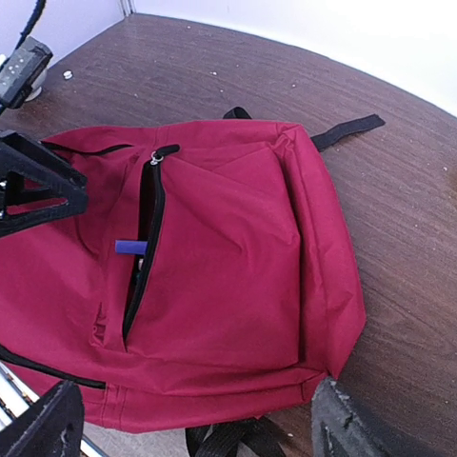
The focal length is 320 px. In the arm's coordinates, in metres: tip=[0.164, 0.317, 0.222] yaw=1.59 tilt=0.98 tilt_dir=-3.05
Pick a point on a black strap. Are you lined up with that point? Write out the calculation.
Black strap: at (220, 443)
Going straight down, the gripper lands at: (219, 403)
Error right in the image ≈ -0.001 m
Error up in the image ≈ -0.034 m
Image right, in the arm's axes = (cos(yaw), sin(yaw)) = (cos(1.59), sin(1.59)) = (-0.019, 1.000)
Image up, in the arm's axes = (-sin(yaw), cos(yaw)) = (-1.000, -0.019)
Move = error right * image right + error up * image up = -0.001 * (-0.019, 1.000) + (-0.034) * (-1.000, -0.019) = (0.034, 0.000) m
Target = tip + move = (0.164, 0.317) + (0.034, 0.000) = (0.198, 0.317) m
Distance to move = sqrt(0.034^2 + 0.000^2) = 0.034 m
Lined up (within 0.02 m)? 0.034 >= 0.02, so no
